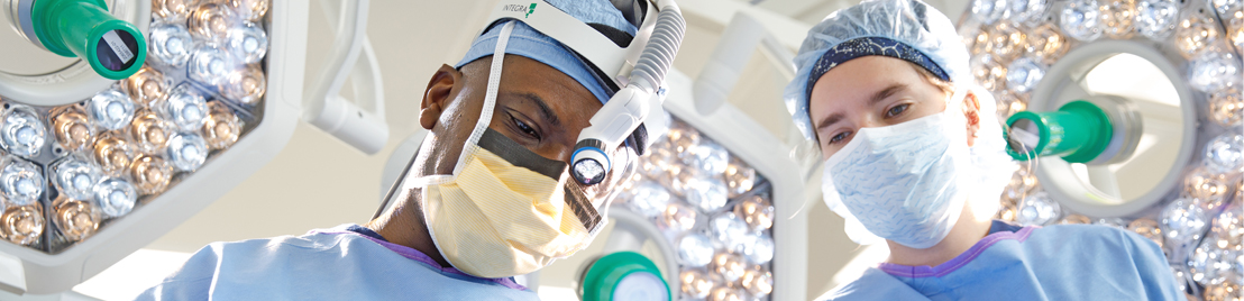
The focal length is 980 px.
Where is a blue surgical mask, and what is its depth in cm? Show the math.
Pixel: (901, 181)
Opposite edges: (833, 210), (968, 151)
Apparent size = sqrt((968 - 833)^2 + (210 - 151)^2) = 147 px
Actual size: about 12.6 cm
Depth = focal length * actual size / apparent size = 980 * 12.6 / 147 = 84.0 cm
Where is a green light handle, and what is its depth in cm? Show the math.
Pixel: (1059, 134)
Opposite edges: (1003, 136), (1113, 128)
Apparent size = sqrt((1113 - 1003)^2 + (136 - 128)^2) = 110 px
Actual size: about 11.7 cm
Depth = focal length * actual size / apparent size = 980 * 11.7 / 110 = 104.2 cm
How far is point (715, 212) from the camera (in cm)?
116.8
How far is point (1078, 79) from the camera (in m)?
1.10
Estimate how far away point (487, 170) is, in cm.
72.2
